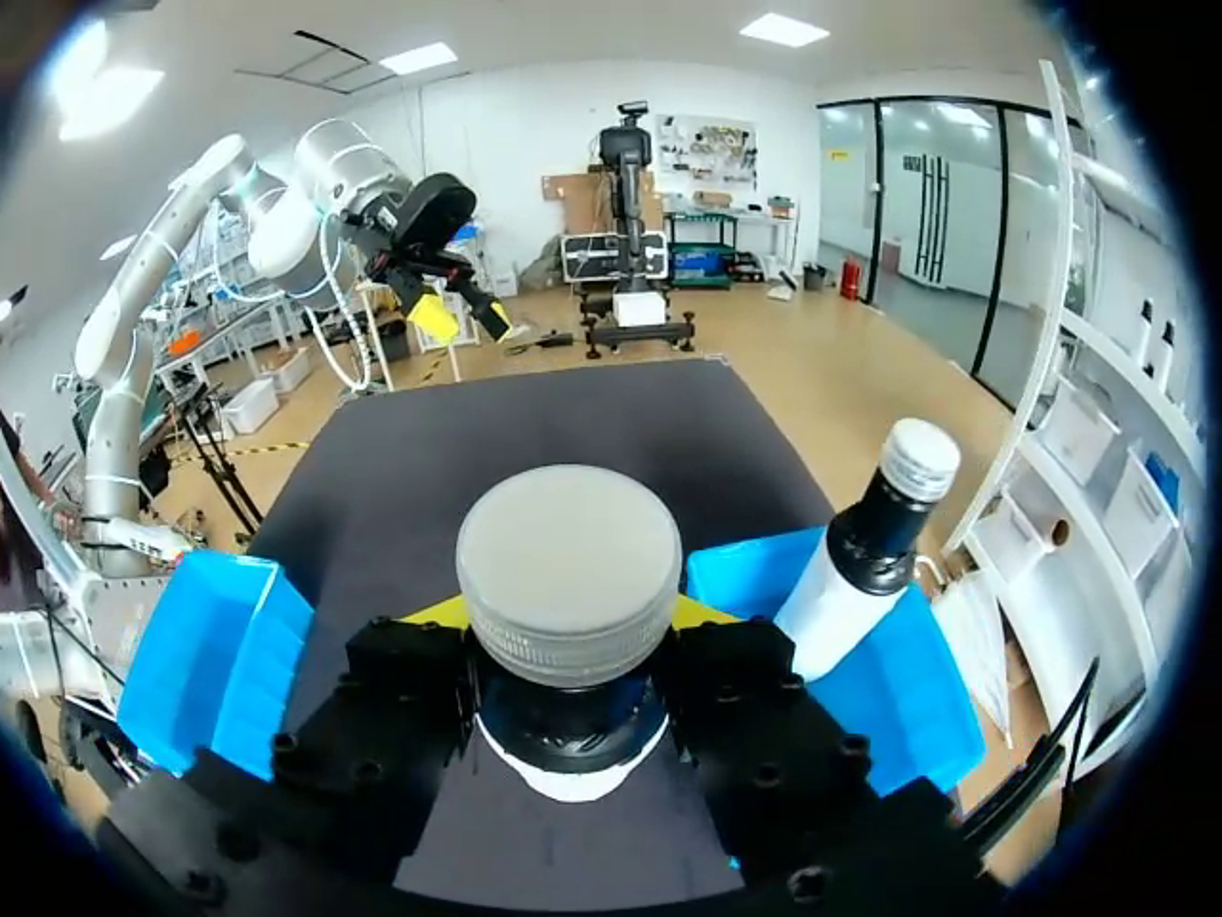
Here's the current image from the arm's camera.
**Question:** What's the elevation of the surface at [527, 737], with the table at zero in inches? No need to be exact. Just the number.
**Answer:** 7

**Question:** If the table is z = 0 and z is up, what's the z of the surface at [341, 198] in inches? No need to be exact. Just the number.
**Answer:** 13

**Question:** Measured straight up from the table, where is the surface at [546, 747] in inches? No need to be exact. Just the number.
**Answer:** 7

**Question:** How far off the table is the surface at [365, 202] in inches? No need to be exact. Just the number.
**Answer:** 12

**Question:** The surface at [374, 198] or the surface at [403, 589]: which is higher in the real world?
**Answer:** surface at [374, 198]

